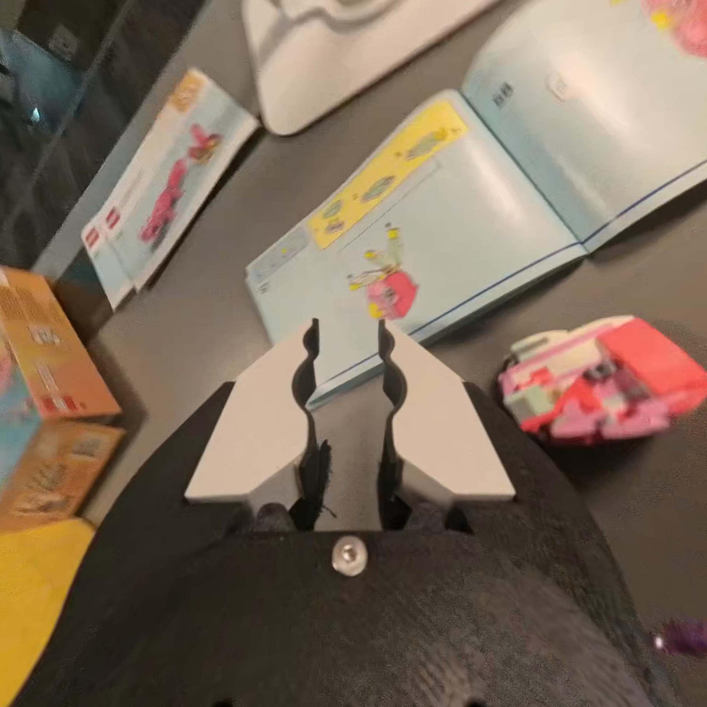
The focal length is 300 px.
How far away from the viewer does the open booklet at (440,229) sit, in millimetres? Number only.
171
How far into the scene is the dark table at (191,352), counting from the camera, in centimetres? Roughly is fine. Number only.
27
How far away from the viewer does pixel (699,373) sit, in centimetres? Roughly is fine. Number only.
11
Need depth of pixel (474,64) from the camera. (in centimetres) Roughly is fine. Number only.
17
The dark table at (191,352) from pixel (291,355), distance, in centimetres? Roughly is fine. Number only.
21
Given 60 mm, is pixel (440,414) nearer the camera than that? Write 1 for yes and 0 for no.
0
